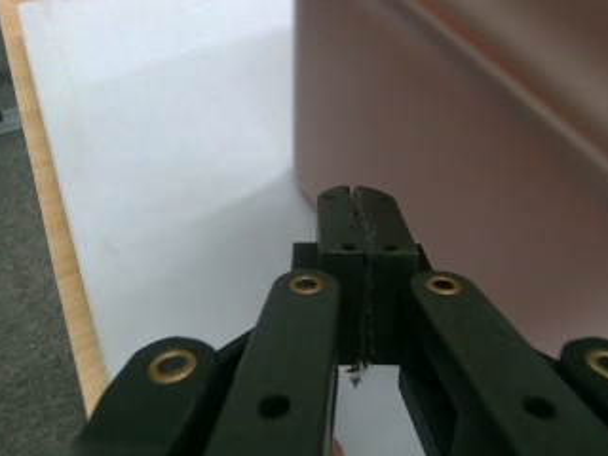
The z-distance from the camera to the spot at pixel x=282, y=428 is 4.9 cm.
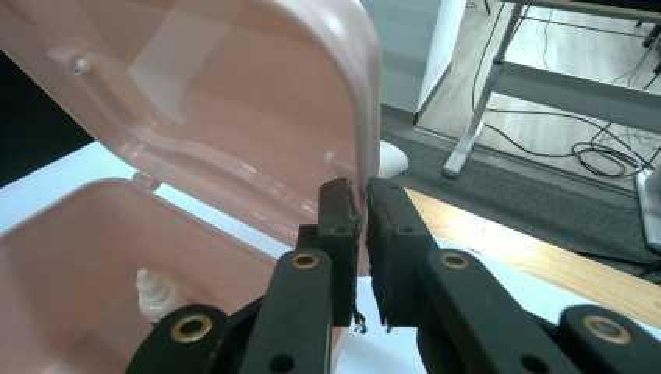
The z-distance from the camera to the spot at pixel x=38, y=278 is 24.1 cm.
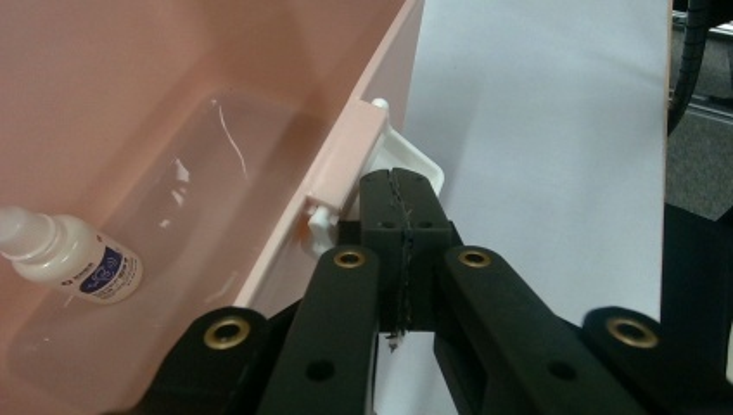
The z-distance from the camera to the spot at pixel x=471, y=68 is 28.9 cm.
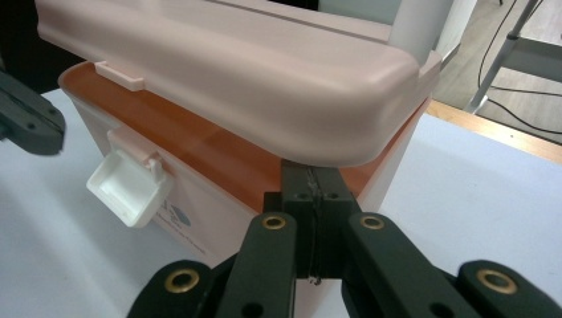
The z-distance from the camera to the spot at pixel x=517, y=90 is 167.0 cm.
